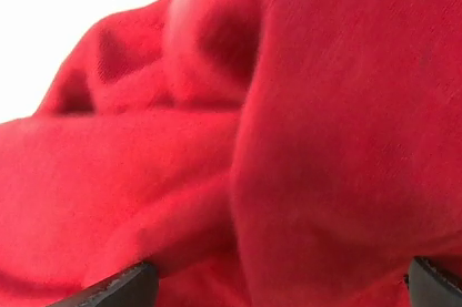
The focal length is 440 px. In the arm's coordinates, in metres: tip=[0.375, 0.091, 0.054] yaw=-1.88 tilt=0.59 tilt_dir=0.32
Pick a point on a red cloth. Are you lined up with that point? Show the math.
Red cloth: at (330, 113)
Going straight down, the gripper lands at: (281, 270)
Offset right in the picture ≈ 0.023 m
Offset up in the picture ≈ 0.058 m
Picture right, in the arm's axes = (cos(yaw), sin(yaw)) = (cos(-1.88), sin(-1.88)) = (-0.304, -0.953)
Picture up, in the arm's axes = (-sin(yaw), cos(yaw)) = (0.953, -0.304)
Move = offset right · picture right + offset up · picture up = 0.023 · (-0.304, -0.953) + 0.058 · (0.953, -0.304) = (0.048, -0.040) m
New position = tip + move = (0.375, 0.091) + (0.048, -0.040) = (0.423, 0.051) m
Length of the move = √(0.048² + (-0.040)²) = 0.062 m
Lined up (within 0.02 m)? 0.062 ≥ 0.02, so no
